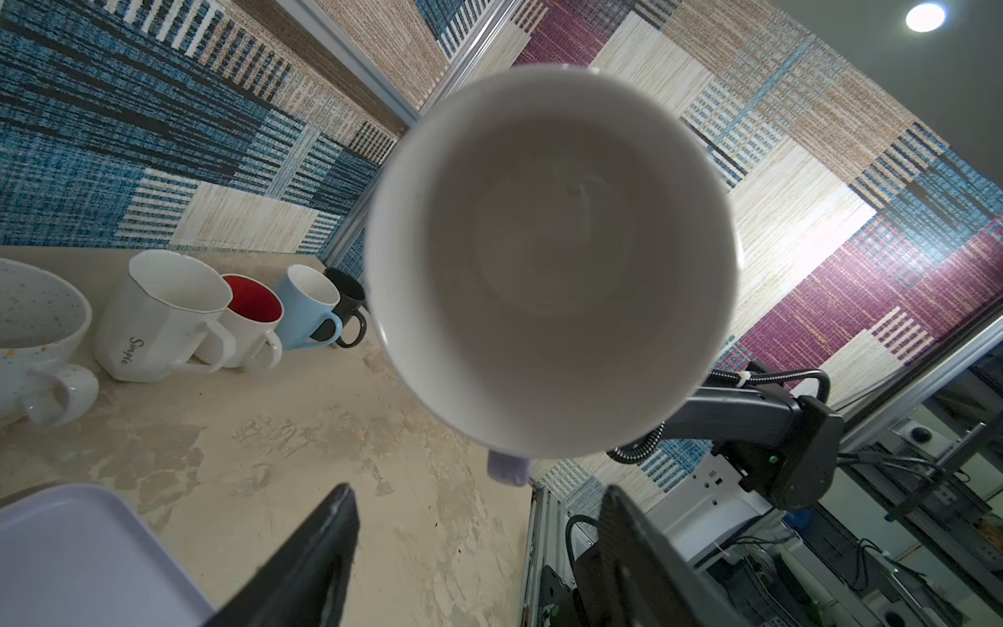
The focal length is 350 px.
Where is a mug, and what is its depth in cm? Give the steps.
Location: (165, 308)
Opposite edges: (165, 250), (165, 375)
Apparent span = 375 - 250 = 125 px
Physical span ≈ 11.9 cm
Distance from the camera = focal length · physical span / apparent span = 350 · 11.9 / 125 = 33.3 cm
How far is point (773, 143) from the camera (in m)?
0.65
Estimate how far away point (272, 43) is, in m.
0.47
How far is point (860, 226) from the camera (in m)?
0.63
